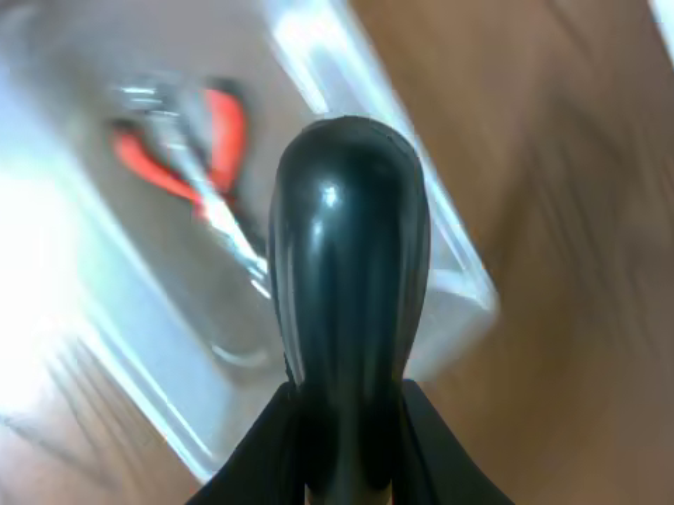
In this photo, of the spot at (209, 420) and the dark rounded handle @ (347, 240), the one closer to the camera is the dark rounded handle @ (347, 240).
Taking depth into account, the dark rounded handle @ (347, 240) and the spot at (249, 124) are 0.271m apart.
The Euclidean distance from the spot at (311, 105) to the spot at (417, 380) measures 0.222m.
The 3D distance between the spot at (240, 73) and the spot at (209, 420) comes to 0.246m.
